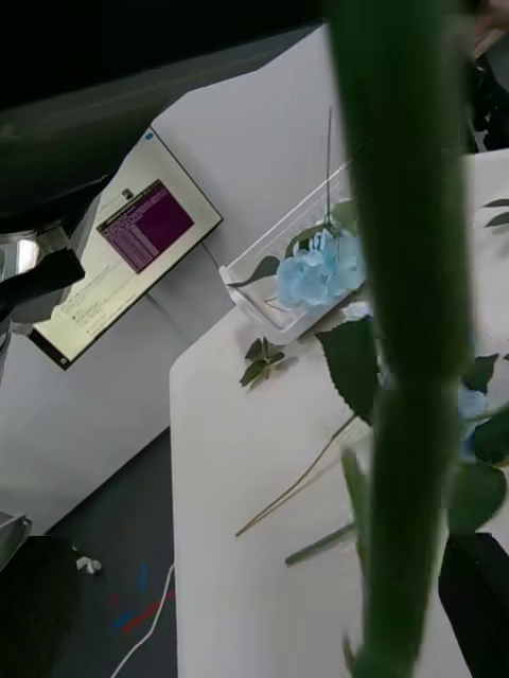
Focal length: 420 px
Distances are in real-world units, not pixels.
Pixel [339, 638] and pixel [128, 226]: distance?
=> Best guess: 1952 mm.
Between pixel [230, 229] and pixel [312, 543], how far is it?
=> 2094 mm or so.
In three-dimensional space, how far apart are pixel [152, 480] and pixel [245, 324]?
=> Around 1712 mm, point to point.
